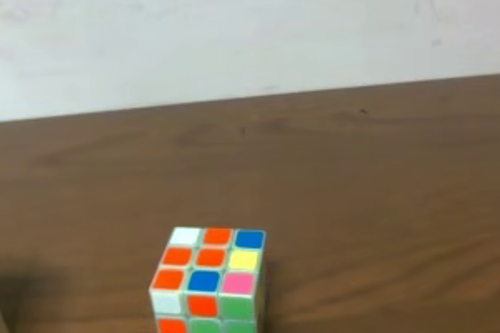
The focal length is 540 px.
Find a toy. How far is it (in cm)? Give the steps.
Pixel: (206, 287)
Edge pixels: (149, 290), (262, 298)
Span in pixels = √((262 - 149)² + (298 - 290)²) = 113 px
True span ≈ 5.8 cm
Depth = focal length × true span / span in pixels = 540 × 5.8 / 113 = 27.7 cm
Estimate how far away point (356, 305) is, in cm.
33.5
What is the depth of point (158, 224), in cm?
42.0
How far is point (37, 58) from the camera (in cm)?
56.5
